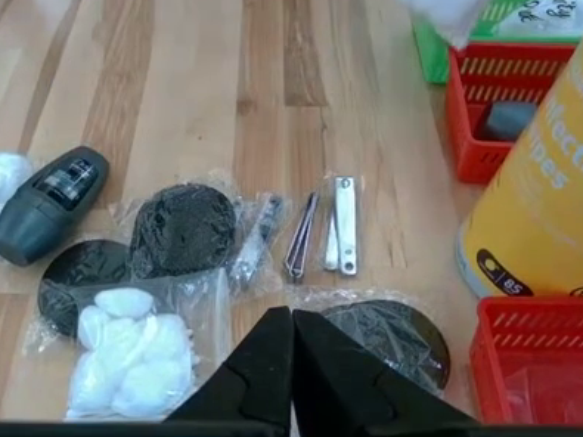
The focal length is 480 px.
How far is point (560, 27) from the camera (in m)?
0.401
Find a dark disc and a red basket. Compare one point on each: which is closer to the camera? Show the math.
Dark disc: at (183, 226), depth ~ 34.7 cm
Red basket: at (502, 71), depth ~ 39.8 cm
Comparison: 34.7 < 39.8
Closer: dark disc
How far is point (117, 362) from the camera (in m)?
0.282
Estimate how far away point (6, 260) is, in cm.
33.5
